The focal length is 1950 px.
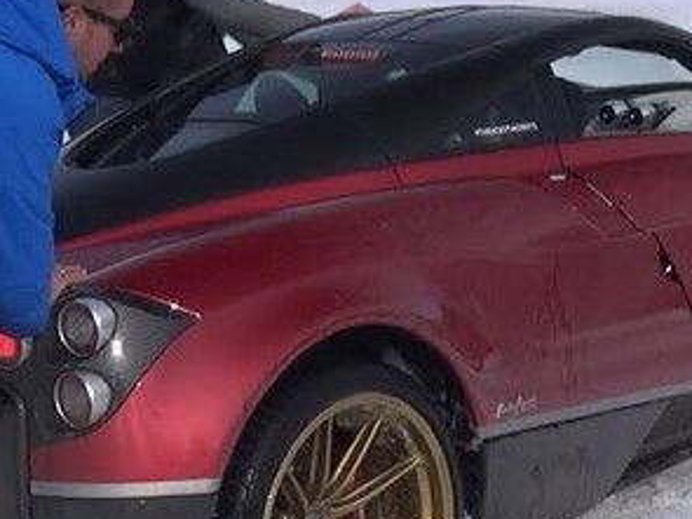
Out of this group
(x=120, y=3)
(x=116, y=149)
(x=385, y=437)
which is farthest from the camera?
(x=116, y=149)

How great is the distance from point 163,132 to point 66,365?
1214 millimetres

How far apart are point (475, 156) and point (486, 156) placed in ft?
0.11

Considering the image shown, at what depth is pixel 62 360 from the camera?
3569 mm

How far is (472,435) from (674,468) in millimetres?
1279

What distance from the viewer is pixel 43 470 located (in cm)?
356

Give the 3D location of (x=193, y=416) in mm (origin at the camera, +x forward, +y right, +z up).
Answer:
(3566, -280, -288)

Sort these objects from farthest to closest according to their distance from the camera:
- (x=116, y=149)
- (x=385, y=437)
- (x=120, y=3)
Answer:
1. (x=116, y=149)
2. (x=385, y=437)
3. (x=120, y=3)

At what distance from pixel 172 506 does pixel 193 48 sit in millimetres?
2974

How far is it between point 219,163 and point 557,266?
0.77 m

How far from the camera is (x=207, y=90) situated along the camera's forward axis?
4.85 m

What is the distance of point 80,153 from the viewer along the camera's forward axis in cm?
476

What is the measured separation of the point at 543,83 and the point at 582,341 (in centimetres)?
69

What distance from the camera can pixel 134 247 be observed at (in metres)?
3.87

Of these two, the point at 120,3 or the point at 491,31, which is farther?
the point at 491,31

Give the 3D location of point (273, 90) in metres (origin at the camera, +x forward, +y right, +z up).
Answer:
(4.66, -0.17, 0.40)

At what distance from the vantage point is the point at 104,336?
140 inches

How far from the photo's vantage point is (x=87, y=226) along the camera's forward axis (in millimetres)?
4045

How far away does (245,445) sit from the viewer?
3692mm

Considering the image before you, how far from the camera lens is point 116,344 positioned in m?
3.56

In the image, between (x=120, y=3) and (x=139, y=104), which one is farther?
(x=139, y=104)

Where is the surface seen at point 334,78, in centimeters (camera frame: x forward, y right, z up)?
(463, -3, 43)

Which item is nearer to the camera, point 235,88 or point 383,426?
point 383,426
